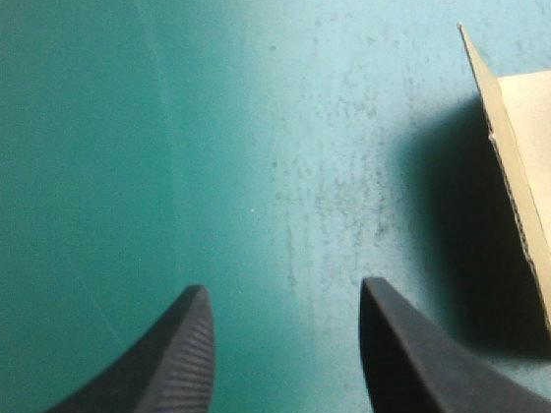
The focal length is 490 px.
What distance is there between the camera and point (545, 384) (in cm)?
27.7

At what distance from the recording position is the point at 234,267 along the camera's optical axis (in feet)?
0.96

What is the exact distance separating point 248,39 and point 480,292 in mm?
220

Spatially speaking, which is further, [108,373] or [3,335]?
[3,335]

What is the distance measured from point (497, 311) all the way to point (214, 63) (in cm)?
23.5

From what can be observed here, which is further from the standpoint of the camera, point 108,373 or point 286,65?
point 286,65

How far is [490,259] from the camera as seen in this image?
0.29 metres

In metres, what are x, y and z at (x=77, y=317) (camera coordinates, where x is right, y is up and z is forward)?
(-0.115, -0.064, 0.288)

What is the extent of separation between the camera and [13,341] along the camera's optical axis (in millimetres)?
285

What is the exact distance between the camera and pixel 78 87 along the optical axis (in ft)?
1.06

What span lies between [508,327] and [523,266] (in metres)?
0.04

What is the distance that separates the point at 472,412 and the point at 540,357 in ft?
0.84

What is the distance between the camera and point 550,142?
0.31 meters

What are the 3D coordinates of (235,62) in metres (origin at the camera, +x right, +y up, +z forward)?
(-0.027, 0.098, 0.327)

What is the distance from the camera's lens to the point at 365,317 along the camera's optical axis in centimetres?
11.1

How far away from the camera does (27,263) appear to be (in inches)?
11.63

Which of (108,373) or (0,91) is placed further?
(0,91)

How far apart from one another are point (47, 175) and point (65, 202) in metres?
0.02

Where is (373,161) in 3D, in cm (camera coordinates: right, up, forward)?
(6.3, 2.9, 30.9)

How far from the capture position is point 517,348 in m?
0.28

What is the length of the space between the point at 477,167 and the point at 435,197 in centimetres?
3.4
